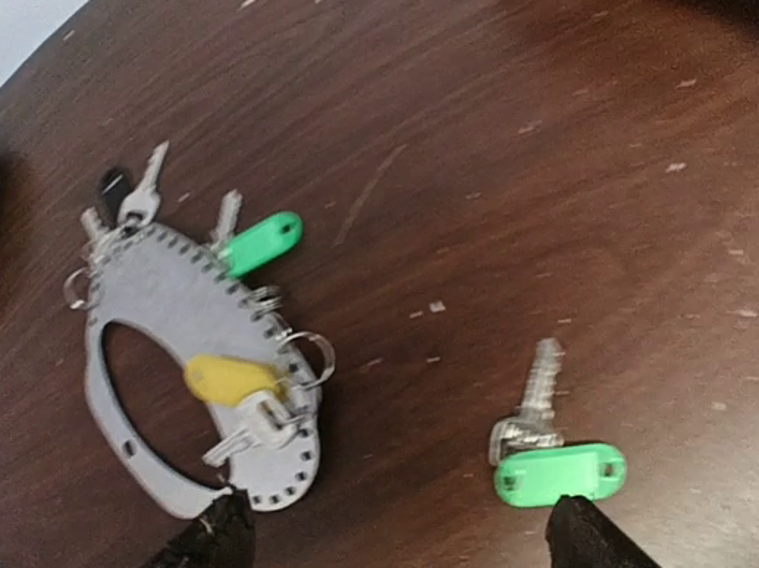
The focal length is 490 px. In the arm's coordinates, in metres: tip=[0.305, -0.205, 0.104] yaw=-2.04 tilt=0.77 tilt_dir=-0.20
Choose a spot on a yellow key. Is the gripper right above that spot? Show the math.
Yellow key: pixel (218, 379)
Where the gripper would land: (465, 472)
Gap right in the picture ≈ -0.102 m
Gap up in the picture ≈ 0.036 m
Picture right, in the arm's axes = (cos(yaw), sin(yaw)) = (cos(-2.04), sin(-2.04)) = (-0.452, -0.892)
Picture up, in the arm's axes = (-sin(yaw), cos(yaw)) = (0.892, -0.452)
Move = gap right × picture right + gap up × picture up = -0.102 × (-0.452, -0.892) + 0.036 × (0.892, -0.452) = (0.078, 0.075) m
New position = tip + move = (0.305, -0.205) + (0.078, 0.075) = (0.383, -0.130) m
Distance to move = √(0.078² + 0.075²) = 0.108 m
Lined up (within 0.02 m)? 0.108 ≥ 0.02, so no
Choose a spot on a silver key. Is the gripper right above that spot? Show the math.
Silver key: pixel (521, 432)
Where the gripper would land: (465, 472)
Gap right in the picture ≈ 0.023 m
Gap up in the picture ≈ 0.015 m
Picture right, in the arm's axes = (cos(yaw), sin(yaw)) = (cos(-2.04), sin(-2.04)) = (-0.452, -0.892)
Picture up, in the arm's axes = (-sin(yaw), cos(yaw)) = (0.892, -0.452)
Move = gap right × picture right + gap up × picture up = 0.023 × (-0.452, -0.892) + 0.015 × (0.892, -0.452) = (0.003, -0.027) m
New position = tip + move = (0.305, -0.205) + (0.003, -0.027) = (0.308, -0.232) m
Distance to move = √(0.003² + (-0.027)²) = 0.027 m
Lined up (within 0.02 m)? 0.027 ≥ 0.02, so no
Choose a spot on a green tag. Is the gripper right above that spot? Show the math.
Green tag: pixel (532, 479)
Where the gripper would land: (465, 472)
Gap right in the picture ≈ 0.026 m
Gap up in the picture ≈ -0.003 m
Picture right, in the arm's axes = (cos(yaw), sin(yaw)) = (cos(-2.04), sin(-2.04)) = (-0.452, -0.892)
Picture up, in the arm's axes = (-sin(yaw), cos(yaw)) = (0.892, -0.452)
Move = gap right × picture right + gap up × picture up = 0.026 × (-0.452, -0.892) + (-0.003) × (0.892, -0.452) = (-0.014, -0.022) m
New position = tip + move = (0.305, -0.205) + (-0.014, -0.022) = (0.291, -0.227) m
Distance to move = √((-0.014)² + (-0.022)²) = 0.026 m
Lined up (within 0.02 m)? 0.026 ≥ 0.02, so no
